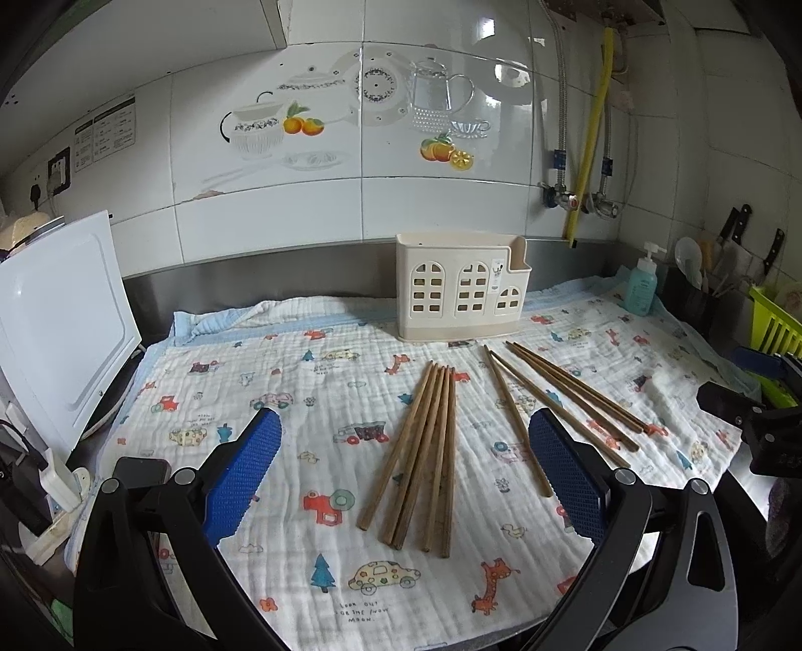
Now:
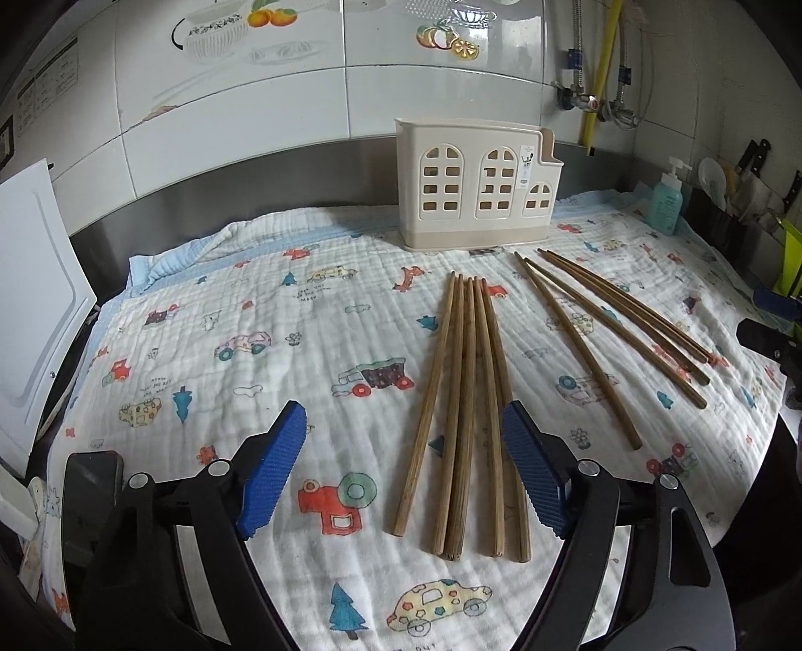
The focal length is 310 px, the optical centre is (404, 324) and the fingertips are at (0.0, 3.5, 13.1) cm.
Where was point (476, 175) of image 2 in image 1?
[454, 284]
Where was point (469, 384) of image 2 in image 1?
[426, 442]
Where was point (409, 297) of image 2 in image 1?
[395, 379]
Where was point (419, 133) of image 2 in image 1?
[410, 253]
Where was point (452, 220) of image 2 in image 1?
[436, 319]
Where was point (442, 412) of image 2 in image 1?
[404, 459]
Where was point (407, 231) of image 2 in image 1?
[401, 326]
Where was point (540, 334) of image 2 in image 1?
[488, 411]
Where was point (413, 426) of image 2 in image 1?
[383, 466]
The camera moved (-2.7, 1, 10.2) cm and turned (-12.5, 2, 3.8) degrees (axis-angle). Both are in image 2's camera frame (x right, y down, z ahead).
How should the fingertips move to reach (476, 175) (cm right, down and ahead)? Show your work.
Same point in image 1: (454, 284)
Lens distortion: too large to triangulate
Estimated depth ≈ 28.5 cm
Right of the camera ≈ 7.3 cm
Down from the camera ≈ -15.3 cm
Offset = (right, down, depth) − fingertips = (7.3, -15.3, 28.5) − (0.0, 3.5, 13.1) = (7.3, -18.8, 15.4) cm
Between the fingers? no
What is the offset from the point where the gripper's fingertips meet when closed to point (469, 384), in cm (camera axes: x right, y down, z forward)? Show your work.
Same point in image 1: (426, 442)
Lens distortion: small
With the camera's turn undone = (426, 442) rotated by (12.5, -2, -3.8) degrees = (419, 368)
Parallax in x = 419 − 469 = -50 px
Pixels from centre = 419 − 404 = 15 px
Depth = (focal length × move right − pixels from centre × move ahead) / parallax = (310 × (-2.7) − 15 × 10.2) / (-50) = (-837 − 153) / (-50) = -990 / (-50) = 19.8 cm
Right of the camera ≈ 4.3 cm
Down from the camera ≈ 4.0 cm
Offset = (right, down, depth) − fingertips = (4.3, 4.0, 19.8) − (0.0, 3.5, 13.1) = (4.3, 0.5, 6.7) cm
Between the fingers? no
